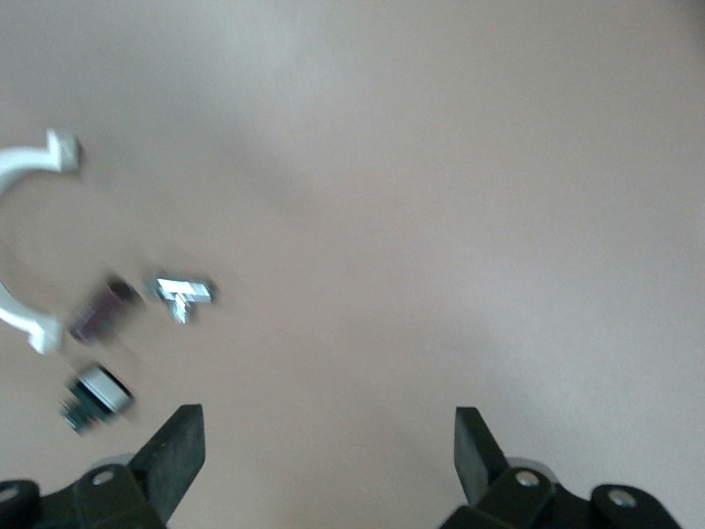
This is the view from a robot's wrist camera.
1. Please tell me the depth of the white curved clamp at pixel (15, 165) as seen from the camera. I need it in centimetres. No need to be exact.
~38 cm
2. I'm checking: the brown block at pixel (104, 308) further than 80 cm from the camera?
no
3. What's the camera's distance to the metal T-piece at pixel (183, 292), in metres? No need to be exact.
~0.39 m
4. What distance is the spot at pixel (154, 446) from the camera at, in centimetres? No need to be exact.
~12 cm
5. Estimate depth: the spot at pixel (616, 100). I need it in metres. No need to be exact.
~0.37 m
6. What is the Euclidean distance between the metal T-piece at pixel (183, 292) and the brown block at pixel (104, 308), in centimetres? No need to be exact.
~7 cm
